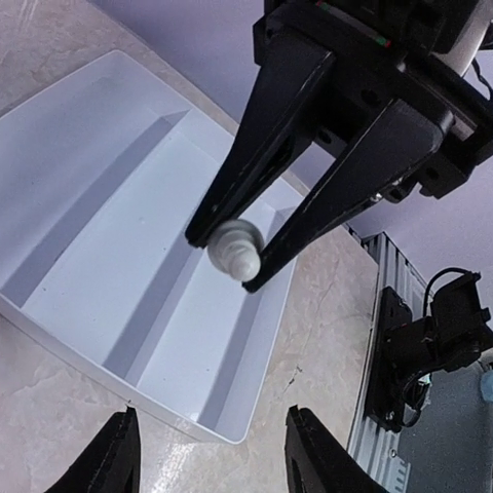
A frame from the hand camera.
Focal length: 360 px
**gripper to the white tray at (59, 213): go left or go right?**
left

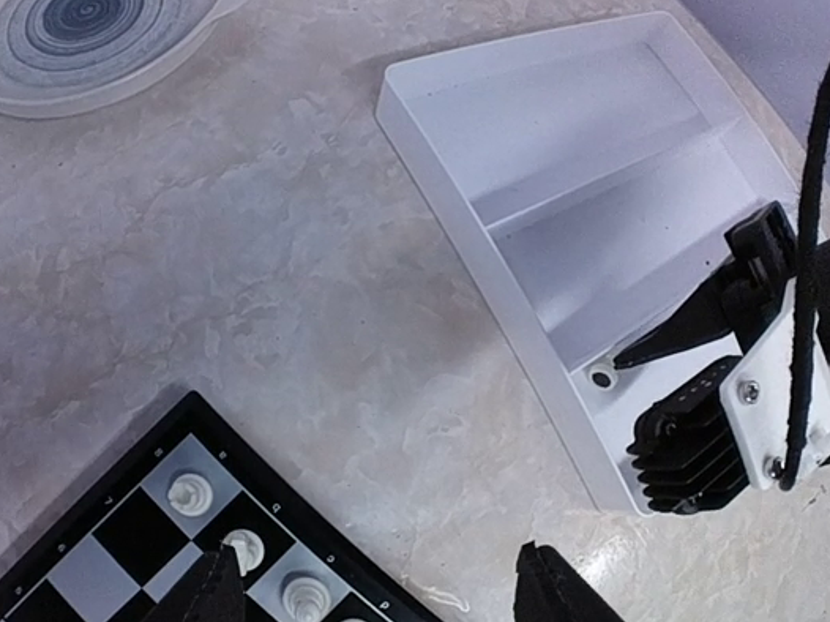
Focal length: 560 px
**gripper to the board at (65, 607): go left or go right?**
left

